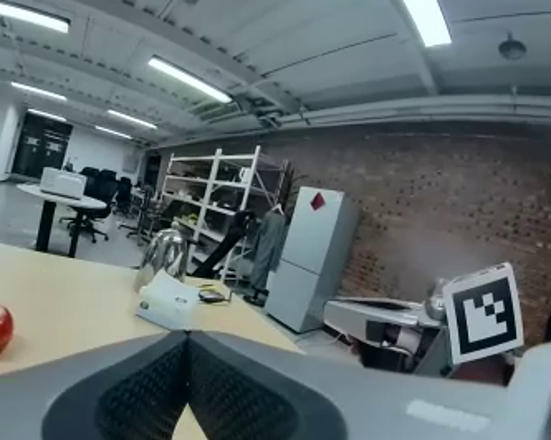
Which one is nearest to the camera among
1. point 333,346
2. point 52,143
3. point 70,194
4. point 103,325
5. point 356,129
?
point 103,325

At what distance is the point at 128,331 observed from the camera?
0.448 metres

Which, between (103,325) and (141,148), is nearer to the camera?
(103,325)

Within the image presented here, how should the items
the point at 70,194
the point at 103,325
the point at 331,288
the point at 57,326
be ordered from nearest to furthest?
the point at 57,326, the point at 103,325, the point at 70,194, the point at 331,288

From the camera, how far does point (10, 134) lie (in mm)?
3210

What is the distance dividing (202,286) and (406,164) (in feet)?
8.838

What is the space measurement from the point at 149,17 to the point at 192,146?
11.134 ft

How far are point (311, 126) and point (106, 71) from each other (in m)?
3.404

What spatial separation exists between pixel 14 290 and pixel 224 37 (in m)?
2.956

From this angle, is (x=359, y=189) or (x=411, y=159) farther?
(x=359, y=189)

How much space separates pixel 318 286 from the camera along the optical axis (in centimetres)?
259.0

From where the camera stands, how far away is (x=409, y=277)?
8.502ft

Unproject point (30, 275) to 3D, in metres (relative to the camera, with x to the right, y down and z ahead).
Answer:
(-0.626, 0.162, 0.438)

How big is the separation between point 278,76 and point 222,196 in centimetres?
210.6

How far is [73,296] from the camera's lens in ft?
1.514

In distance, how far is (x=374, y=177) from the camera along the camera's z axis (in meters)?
3.007

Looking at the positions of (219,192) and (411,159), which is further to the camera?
(219,192)

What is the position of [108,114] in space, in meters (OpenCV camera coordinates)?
(-3.351, -2.284, 4.147)

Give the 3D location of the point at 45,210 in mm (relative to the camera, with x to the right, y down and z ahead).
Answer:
(-2180, -78, 1718)

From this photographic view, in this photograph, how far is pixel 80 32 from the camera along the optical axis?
2.049 meters

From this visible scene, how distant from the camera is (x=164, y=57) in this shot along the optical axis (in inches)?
108.61

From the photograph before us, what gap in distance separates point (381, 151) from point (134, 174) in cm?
471.5

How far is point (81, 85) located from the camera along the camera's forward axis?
137.42 inches
